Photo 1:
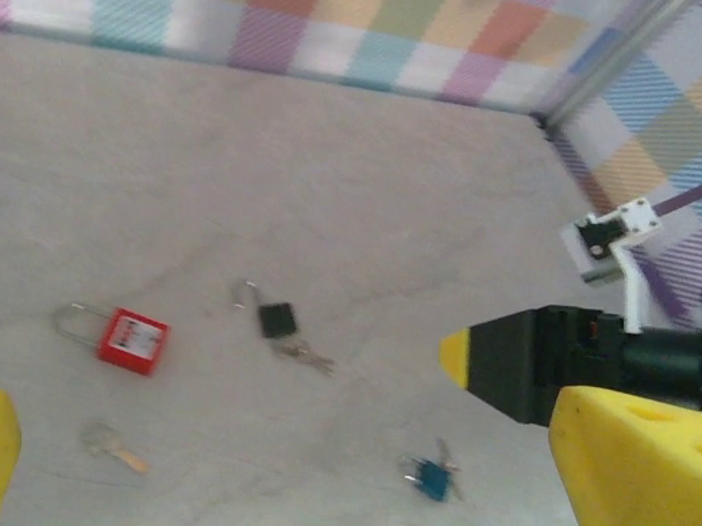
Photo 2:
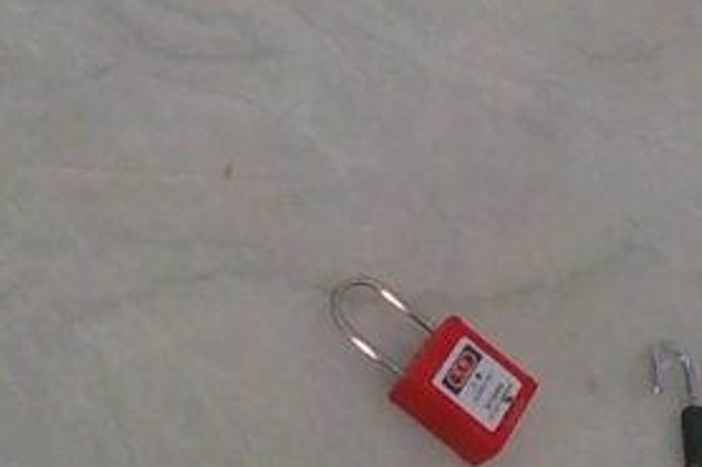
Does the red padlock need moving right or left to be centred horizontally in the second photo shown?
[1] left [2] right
[1] left
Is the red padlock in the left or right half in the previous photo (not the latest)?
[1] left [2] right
[1] left
